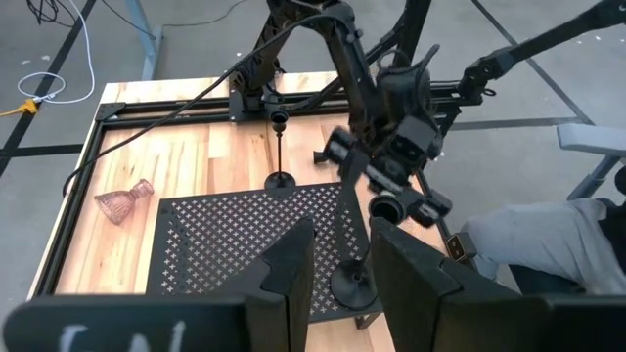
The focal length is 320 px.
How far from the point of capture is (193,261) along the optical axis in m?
0.450

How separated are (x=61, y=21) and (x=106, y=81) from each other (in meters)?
1.005

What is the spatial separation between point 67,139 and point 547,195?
2.791m

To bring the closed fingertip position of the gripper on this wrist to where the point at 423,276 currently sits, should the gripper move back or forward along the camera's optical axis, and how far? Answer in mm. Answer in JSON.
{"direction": "back", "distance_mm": 44}

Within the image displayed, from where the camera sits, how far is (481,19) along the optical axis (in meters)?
2.840

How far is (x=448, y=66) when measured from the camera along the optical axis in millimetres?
2360

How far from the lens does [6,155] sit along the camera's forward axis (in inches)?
70.10

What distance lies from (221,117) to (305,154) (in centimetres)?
24.2

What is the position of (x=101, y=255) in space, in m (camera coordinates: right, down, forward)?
(-0.397, 0.142, 0.581)

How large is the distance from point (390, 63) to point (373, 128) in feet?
1.226

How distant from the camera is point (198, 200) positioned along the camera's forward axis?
0.510 m

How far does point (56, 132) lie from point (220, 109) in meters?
1.720

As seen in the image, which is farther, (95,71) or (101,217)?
(95,71)

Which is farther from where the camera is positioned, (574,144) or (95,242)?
(574,144)

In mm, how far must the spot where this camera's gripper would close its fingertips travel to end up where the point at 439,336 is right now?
53

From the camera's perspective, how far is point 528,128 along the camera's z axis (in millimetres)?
2050

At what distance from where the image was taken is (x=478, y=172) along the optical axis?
179.6 centimetres

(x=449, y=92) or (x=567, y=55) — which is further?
(x=567, y=55)

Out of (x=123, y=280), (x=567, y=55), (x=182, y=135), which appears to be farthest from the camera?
(x=567, y=55)

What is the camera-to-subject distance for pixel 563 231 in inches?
34.91

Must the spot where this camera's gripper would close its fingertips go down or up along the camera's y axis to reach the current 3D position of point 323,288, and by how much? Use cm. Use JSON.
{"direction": "down", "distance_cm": 13.4}

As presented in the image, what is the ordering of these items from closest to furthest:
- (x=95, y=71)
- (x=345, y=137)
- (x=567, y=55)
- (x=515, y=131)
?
1. (x=345, y=137)
2. (x=515, y=131)
3. (x=95, y=71)
4. (x=567, y=55)

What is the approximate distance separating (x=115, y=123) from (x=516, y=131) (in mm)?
2198

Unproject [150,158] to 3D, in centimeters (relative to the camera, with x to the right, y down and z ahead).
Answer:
(-37.9, -4.6, 72.1)

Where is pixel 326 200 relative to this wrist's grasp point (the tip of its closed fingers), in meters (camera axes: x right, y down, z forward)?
(0.007, 0.017, 0.415)

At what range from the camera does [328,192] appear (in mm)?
536

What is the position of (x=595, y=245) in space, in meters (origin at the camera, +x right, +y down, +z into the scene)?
(0.754, 0.181, 0.843)
